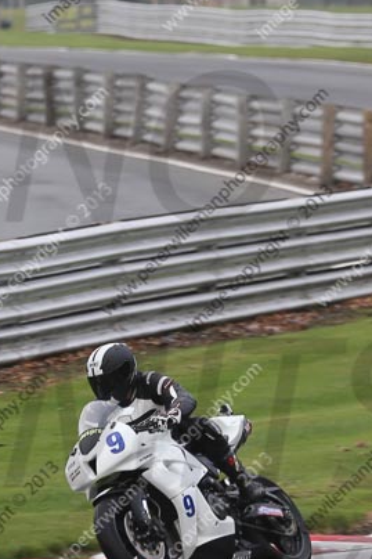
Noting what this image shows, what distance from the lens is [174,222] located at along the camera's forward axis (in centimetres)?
1621

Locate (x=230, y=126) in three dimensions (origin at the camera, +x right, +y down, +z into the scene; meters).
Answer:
(0.68, -2.33, 27.18)

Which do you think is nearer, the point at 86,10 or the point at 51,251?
the point at 51,251

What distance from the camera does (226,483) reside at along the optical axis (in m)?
9.13

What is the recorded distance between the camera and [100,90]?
30397mm

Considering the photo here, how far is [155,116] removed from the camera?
1144 inches

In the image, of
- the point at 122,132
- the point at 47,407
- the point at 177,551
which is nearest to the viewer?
the point at 177,551

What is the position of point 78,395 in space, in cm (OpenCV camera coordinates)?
(-85, 91, 1420)

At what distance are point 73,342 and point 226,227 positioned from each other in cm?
208

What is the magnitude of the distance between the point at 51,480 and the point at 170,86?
690 inches

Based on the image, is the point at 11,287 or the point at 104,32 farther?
the point at 104,32

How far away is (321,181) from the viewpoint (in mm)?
24772

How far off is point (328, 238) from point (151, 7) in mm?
40850

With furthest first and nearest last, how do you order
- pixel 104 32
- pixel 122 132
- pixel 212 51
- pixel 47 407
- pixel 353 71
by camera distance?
pixel 104 32 → pixel 212 51 → pixel 353 71 → pixel 122 132 → pixel 47 407

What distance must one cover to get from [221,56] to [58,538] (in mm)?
36314

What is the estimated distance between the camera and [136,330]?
52.0 ft

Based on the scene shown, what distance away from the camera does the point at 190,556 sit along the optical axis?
870 cm

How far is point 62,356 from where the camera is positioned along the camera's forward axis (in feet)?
50.9

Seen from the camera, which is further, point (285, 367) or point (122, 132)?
point (122, 132)

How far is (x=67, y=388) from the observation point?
47.4 ft

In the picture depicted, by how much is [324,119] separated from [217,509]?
1651 cm

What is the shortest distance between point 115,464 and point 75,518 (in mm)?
2074

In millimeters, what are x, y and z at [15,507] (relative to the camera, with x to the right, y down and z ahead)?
(-1012, 1351, 10683)
